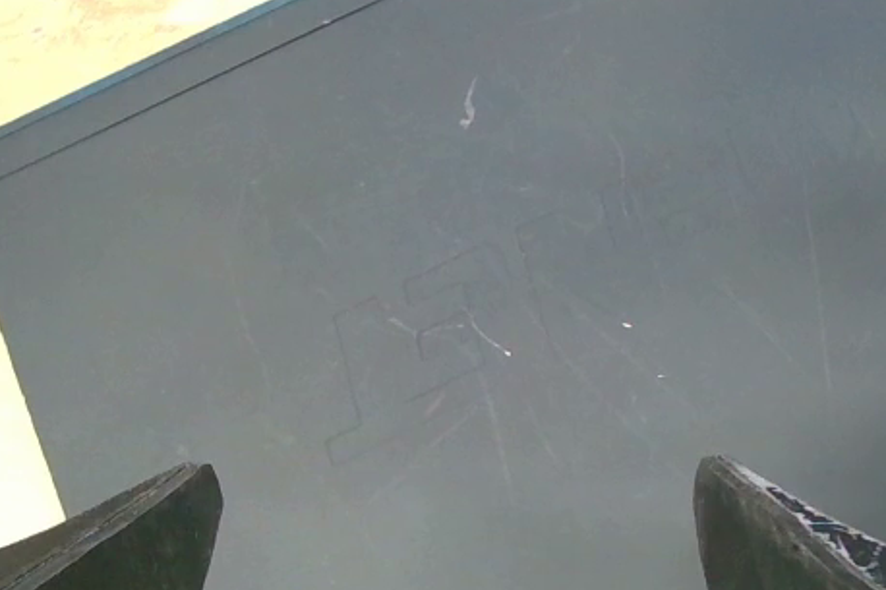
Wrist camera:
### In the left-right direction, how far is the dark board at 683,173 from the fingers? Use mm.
right: 72

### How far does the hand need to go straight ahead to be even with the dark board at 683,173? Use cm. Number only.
15.6

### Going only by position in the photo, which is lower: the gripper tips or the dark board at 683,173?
the gripper tips

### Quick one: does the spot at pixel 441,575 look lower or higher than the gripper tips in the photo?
lower

